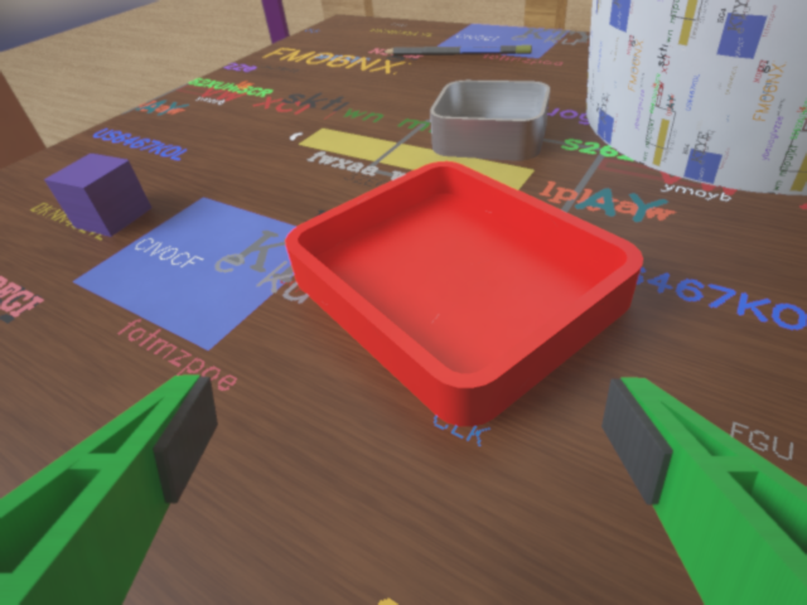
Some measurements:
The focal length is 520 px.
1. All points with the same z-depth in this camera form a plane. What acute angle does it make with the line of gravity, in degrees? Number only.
42
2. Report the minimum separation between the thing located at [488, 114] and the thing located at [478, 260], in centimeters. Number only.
5
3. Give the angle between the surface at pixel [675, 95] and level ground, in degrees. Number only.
85
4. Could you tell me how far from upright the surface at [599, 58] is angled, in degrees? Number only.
5
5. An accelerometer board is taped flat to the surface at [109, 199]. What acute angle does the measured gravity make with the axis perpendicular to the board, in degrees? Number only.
90
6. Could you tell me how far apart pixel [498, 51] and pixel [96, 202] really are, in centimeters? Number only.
34
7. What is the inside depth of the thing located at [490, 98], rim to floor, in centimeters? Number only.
2
